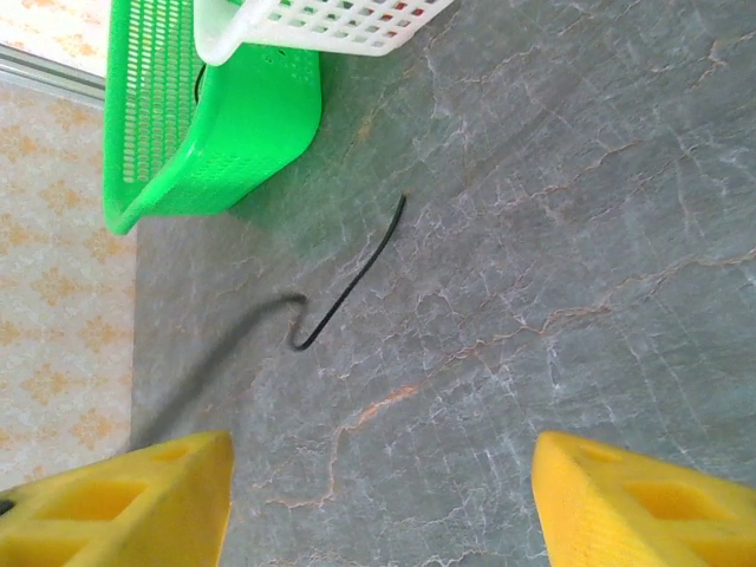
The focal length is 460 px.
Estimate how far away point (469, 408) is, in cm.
22.3
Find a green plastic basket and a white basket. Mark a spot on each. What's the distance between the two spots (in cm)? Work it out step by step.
Green plastic basket: pixel (182, 156), depth: about 27.3 cm
White basket: pixel (356, 26), depth: about 24.1 cm
Gap across the image: about 12.1 cm
Depth gap = 27.3 - 24.1 = 3.2 cm
Total distance = sqrt(gap across the image^2 + depth gap^2) = sqrt(12.1^2 + 3.2^2) = 12.5 cm
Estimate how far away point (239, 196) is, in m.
0.406
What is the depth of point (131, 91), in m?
0.454
